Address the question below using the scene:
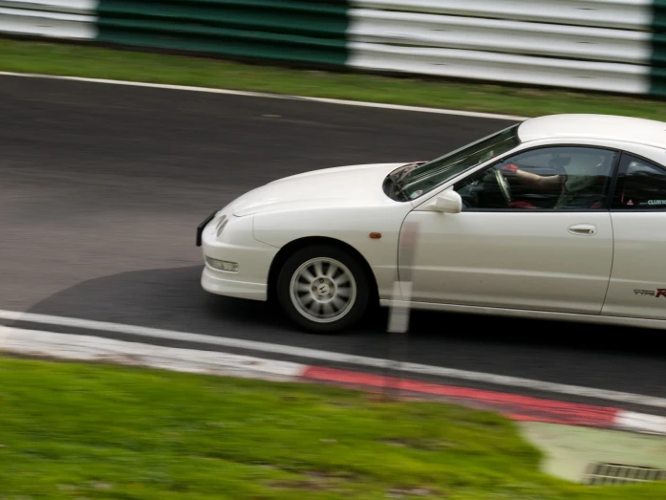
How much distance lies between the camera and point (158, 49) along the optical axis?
29.9m

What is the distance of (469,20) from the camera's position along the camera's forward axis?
1098 inches

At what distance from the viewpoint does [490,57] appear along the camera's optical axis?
27901 mm

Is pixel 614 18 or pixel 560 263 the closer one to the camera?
pixel 560 263

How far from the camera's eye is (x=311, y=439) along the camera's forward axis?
9.94 metres

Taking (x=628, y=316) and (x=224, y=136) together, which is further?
(x=224, y=136)

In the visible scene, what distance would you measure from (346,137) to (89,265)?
7.49 meters

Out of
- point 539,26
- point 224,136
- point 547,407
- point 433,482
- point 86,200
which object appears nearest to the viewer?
point 433,482

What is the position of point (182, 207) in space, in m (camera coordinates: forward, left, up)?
(19.20, 1.35, 0.38)

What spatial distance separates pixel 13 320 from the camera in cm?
1418

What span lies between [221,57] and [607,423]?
61.1 ft

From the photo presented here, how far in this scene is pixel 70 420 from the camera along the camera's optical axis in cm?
1009

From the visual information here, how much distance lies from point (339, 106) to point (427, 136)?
2318mm

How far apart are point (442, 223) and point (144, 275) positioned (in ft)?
11.0

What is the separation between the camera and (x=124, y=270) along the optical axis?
1626 cm

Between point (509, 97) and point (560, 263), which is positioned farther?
point (509, 97)

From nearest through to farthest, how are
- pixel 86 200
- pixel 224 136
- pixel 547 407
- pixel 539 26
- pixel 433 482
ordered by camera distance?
pixel 433 482 → pixel 547 407 → pixel 86 200 → pixel 224 136 → pixel 539 26

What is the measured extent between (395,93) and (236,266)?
12956 mm

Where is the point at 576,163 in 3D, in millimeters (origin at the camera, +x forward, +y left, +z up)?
(13453, -1530, 546)

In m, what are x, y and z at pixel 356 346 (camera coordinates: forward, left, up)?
(13.74, -0.15, -0.62)

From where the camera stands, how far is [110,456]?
9370 mm

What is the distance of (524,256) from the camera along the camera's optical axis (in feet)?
43.8

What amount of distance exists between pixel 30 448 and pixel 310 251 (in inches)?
182
